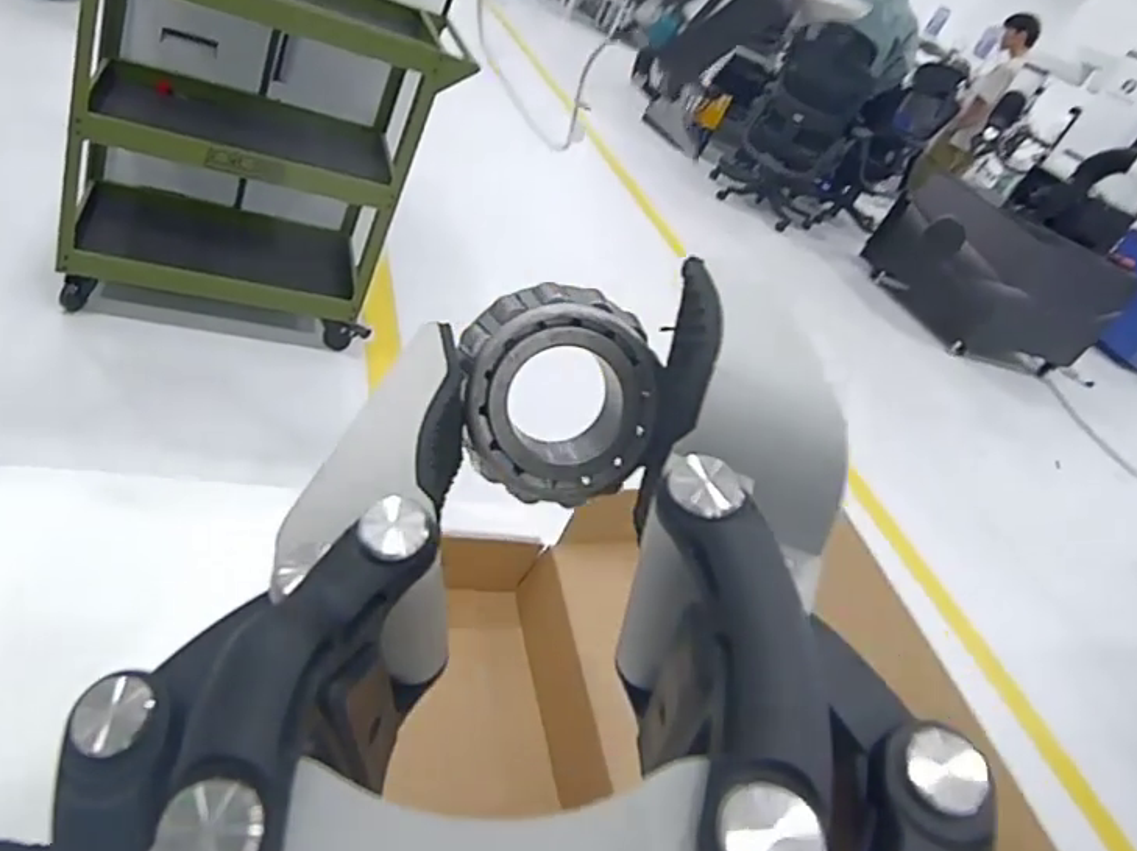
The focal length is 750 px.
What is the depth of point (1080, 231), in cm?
334.4
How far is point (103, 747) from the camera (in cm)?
6.9
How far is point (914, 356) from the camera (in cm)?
322.0
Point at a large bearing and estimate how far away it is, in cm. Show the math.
Position in the image: (538, 320)
Edge pixels: (553, 285), (572, 505)
Span in pixels = √((572 − 553)² + (505 − 285)²) = 221 px
True span ≈ 3.8 cm
Distance = focal length × true span ÷ span in pixels = 750 × 3.8 ÷ 221 = 12.9 cm
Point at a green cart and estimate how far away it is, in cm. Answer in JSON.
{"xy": [247, 102], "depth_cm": 173.6}
